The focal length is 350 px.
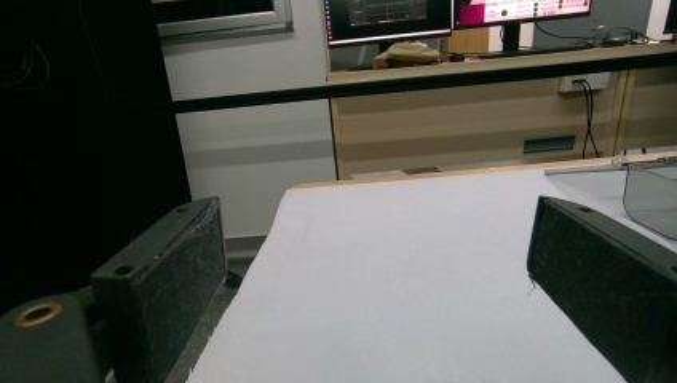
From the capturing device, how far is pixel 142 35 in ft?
3.353

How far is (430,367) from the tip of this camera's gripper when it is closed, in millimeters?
101

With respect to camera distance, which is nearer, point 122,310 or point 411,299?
point 122,310

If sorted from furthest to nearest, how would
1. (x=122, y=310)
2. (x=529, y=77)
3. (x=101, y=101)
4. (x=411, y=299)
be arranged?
(x=101, y=101) → (x=529, y=77) → (x=411, y=299) → (x=122, y=310)

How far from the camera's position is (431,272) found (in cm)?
24.3

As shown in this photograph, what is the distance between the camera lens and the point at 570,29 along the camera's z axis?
191.9cm

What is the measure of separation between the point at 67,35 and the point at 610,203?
1213 mm

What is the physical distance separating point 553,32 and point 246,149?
184.3 cm

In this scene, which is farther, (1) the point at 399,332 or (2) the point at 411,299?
(2) the point at 411,299

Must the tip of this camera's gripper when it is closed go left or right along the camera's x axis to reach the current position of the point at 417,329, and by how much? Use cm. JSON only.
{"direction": "right", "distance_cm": 3.4}

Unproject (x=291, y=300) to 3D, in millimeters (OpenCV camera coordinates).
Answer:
(-31, 72, 227)

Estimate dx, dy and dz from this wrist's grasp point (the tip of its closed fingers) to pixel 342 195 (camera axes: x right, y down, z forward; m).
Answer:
(-0.005, -0.003, 0.291)

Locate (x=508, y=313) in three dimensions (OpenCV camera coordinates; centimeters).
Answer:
(9.7, 7.0, 19.7)

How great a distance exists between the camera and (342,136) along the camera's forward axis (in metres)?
1.372

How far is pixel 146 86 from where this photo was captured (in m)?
1.072

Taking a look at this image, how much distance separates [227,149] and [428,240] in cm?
121.2

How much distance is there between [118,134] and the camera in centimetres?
100.9

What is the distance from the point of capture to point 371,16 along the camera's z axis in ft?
5.226

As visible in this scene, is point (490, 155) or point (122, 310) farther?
point (490, 155)

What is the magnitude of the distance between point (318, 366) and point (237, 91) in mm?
1284

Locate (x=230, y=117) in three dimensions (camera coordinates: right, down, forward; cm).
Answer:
(-41.4, -28.6, 132.6)

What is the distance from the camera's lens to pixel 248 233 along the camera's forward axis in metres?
1.481

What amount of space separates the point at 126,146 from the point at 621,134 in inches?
70.62

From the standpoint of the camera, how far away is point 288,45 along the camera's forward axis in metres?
1.263

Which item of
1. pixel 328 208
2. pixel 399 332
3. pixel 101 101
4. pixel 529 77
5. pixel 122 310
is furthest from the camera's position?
pixel 101 101

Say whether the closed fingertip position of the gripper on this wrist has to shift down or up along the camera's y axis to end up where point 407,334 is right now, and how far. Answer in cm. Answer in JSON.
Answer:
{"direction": "down", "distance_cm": 7.1}

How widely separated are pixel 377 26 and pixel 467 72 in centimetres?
95.4
